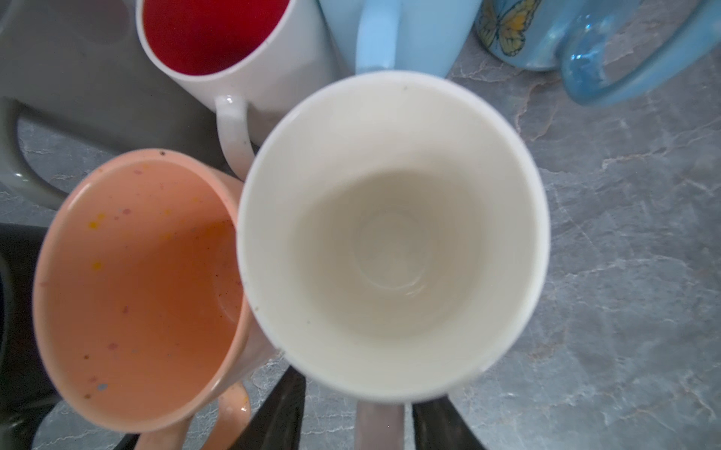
**Distance from camera: which is greater, the spot at pixel column 434, row 69 or the spot at pixel column 370, row 62? Reply in plain English.**
Farther: the spot at pixel column 434, row 69

**What's the z-distance of the spot at pixel column 502, row 425 from the camera, in centimetres? Reply in plain English.**
I'd say 14.4 cm.

**Distance from the spot at pixel column 370, row 62 to the spot at pixel column 502, row 425, in centimetres? Reply in plain English.**
About 18.5 cm, straight-line.

**When you look at this photo, can you tell me which of the two, the spot at pixel column 68, row 254 or the spot at pixel column 383, row 425, is positioned farther away from the camera that took it? Reply in plain English.**
The spot at pixel column 68, row 254 is farther.

**What is the true 3D distance from the spot at pixel column 477, row 404 to the spot at pixel column 434, row 69, in centimetres? Reply in plain English.**
About 17.9 cm.

**Is it the spot at pixel column 477, row 404 or the spot at pixel column 81, row 191 that's closer to the camera? Reply in plain English.**
I'd say the spot at pixel column 81, row 191.

